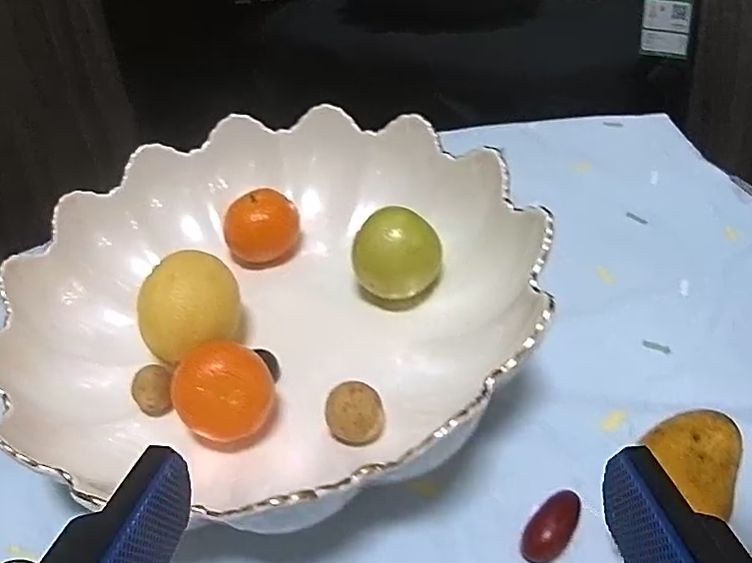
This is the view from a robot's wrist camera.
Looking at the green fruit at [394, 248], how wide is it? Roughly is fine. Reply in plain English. Roughly 0.05 m.
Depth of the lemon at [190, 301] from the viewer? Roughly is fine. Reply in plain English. Somewhere near 0.28 m.
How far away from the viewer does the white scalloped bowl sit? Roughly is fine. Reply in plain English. Roughly 0.29 m from the viewpoint.
